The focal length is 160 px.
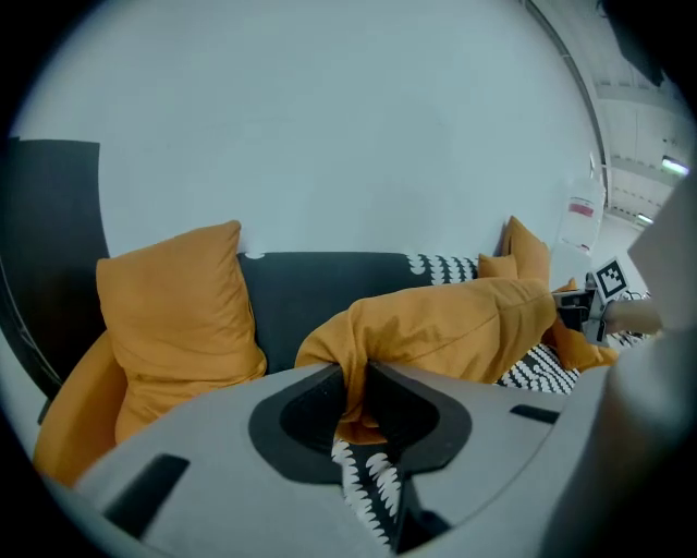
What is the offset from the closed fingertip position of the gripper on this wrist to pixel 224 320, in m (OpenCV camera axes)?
(-0.222, 0.015, 0.122)

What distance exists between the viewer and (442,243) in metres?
0.46

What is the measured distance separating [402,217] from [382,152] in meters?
0.16

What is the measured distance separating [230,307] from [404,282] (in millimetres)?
372

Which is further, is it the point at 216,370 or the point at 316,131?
the point at 316,131

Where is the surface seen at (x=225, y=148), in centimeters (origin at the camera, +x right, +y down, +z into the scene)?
(-26.2, -27.2, 23.6)

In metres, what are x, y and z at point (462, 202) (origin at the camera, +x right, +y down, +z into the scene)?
(0.330, -0.235, 0.419)

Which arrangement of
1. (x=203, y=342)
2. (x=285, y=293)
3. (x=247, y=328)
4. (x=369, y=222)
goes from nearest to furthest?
(x=203, y=342) → (x=247, y=328) → (x=285, y=293) → (x=369, y=222)

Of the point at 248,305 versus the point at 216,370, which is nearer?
the point at 216,370

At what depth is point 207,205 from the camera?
272 mm

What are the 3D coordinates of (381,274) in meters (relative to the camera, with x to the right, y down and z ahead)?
(0.067, -0.014, 0.379)

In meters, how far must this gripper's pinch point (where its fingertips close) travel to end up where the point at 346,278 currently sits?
0.26

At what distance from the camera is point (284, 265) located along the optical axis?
0.32 metres

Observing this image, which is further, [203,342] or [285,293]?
[285,293]

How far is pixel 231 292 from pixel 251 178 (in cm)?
23.6

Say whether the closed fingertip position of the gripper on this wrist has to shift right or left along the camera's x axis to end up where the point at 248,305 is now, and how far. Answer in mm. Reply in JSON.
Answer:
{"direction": "left", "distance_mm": 208}

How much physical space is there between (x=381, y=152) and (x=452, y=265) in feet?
1.16

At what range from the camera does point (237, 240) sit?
27.2 cm

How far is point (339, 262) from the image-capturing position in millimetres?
354

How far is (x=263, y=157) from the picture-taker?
268 millimetres

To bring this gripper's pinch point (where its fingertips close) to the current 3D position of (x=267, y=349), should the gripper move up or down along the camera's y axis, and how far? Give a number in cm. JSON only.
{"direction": "down", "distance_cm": 9.8}

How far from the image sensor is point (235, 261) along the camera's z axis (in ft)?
0.87

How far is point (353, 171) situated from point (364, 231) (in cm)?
14.0

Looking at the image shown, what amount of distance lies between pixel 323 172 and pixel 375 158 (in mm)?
121

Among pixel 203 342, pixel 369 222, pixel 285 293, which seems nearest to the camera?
pixel 203 342

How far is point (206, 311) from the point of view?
0.706 ft

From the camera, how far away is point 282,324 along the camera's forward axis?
325 millimetres
